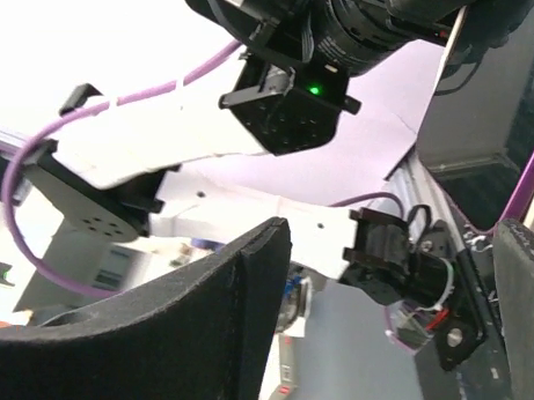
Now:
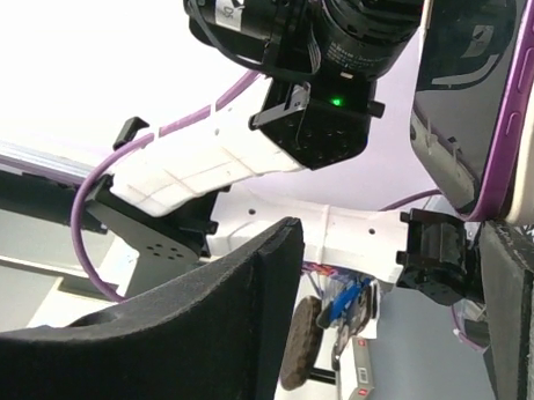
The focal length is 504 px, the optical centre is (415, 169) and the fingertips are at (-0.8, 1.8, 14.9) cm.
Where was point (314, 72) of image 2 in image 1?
[305, 61]
